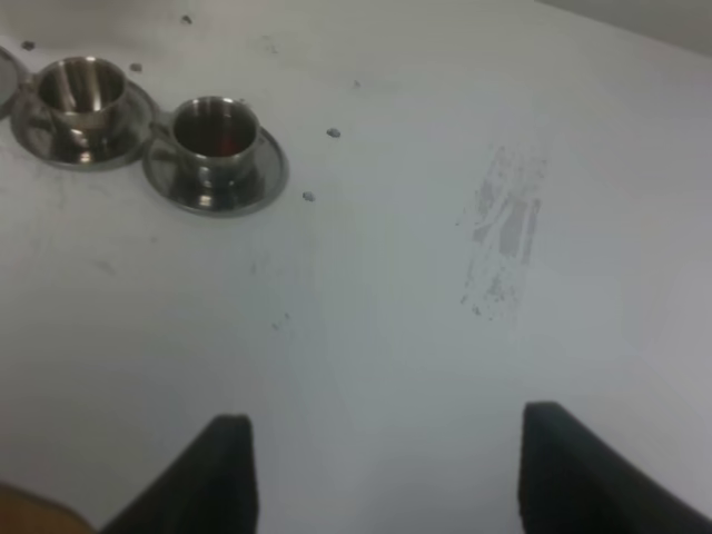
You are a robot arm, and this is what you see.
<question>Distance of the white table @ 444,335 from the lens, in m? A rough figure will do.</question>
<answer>0.42 m.</answer>
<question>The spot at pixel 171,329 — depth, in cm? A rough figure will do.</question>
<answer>I'd estimate 39 cm.</answer>
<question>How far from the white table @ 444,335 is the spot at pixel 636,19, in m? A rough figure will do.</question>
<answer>Around 0.46 m, point to point.</answer>
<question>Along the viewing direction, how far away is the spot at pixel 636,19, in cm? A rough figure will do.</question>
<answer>Looks like 69 cm.</answer>
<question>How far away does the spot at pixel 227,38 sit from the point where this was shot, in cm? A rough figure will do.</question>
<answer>56 cm from the camera.</answer>
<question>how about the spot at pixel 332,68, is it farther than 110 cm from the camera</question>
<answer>no</answer>
